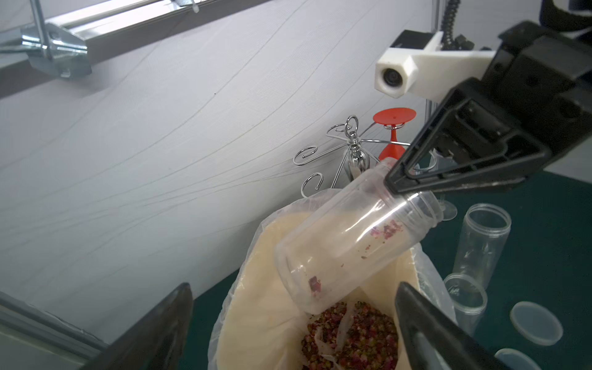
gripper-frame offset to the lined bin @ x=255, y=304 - 4.9 cm to the left; 17.3 cm down; 11.2 cm forward
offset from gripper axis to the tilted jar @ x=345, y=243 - 4.1 cm to the right; 2.7 cm down
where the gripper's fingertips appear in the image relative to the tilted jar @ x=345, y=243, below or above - below
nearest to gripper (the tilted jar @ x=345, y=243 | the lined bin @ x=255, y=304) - the tilted jar
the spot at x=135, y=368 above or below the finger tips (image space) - below
